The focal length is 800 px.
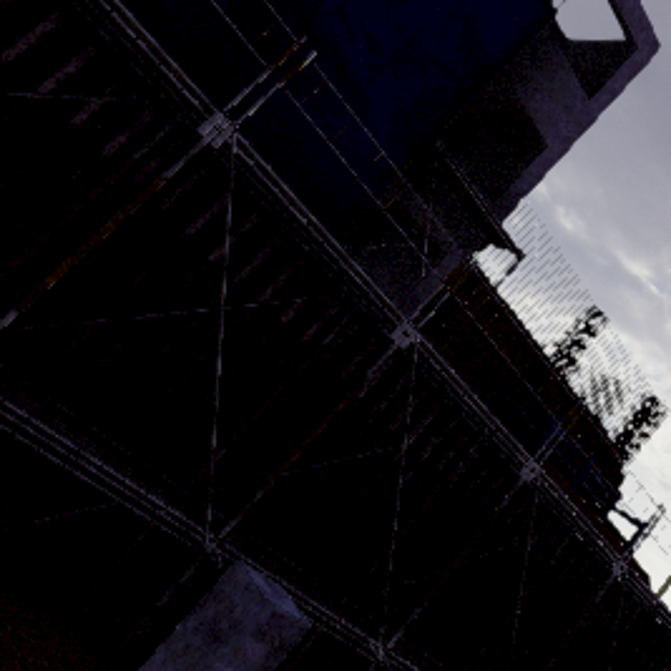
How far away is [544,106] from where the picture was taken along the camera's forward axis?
19728 mm

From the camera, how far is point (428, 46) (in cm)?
1596

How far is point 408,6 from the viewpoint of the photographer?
15.5 m

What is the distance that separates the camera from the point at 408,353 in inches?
563

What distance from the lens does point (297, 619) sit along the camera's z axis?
7186 mm

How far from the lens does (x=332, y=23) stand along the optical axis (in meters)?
15.0

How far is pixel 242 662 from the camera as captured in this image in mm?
7070

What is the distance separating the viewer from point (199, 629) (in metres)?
7.22
